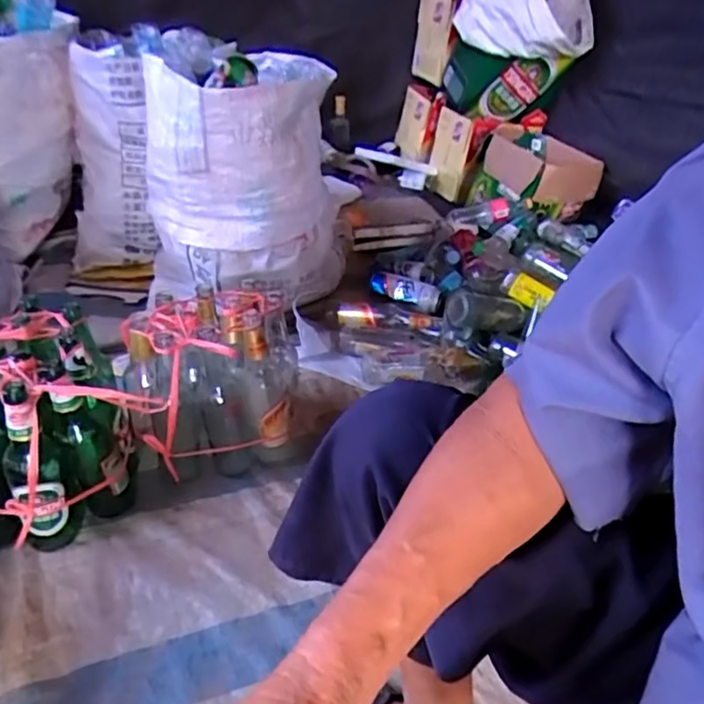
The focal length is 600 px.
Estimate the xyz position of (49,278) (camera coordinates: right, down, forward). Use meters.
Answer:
(-0.653, -0.160, 1.297)

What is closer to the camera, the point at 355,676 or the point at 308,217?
the point at 355,676

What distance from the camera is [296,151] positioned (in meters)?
1.07

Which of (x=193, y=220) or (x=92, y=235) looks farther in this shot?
(x=92, y=235)

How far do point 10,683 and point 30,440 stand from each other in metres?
0.27

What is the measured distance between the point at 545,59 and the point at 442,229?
0.70 metres

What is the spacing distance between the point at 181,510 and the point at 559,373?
0.70 meters

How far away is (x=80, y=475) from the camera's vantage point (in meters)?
0.82

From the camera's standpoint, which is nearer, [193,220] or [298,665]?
[298,665]

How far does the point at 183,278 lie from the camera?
1173mm

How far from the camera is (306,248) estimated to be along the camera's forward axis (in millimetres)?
1182

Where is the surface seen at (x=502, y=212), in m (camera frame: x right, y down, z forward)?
(0.404, -0.376, 1.616)

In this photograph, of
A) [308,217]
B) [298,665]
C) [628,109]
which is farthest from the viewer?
[628,109]

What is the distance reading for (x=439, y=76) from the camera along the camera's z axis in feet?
6.54

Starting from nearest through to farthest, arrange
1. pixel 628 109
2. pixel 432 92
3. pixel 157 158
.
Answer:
pixel 157 158 → pixel 628 109 → pixel 432 92

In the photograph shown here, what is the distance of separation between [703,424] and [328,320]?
1.06 meters

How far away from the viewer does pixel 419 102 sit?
204.8 cm

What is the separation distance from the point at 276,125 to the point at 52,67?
50.8 cm

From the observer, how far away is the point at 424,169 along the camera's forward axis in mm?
2001

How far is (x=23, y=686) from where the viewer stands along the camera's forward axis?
672 mm

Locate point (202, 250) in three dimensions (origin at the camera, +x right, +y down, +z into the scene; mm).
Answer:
(-275, -186, 1106)

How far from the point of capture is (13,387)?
69.2 cm

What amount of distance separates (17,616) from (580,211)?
1.62 m
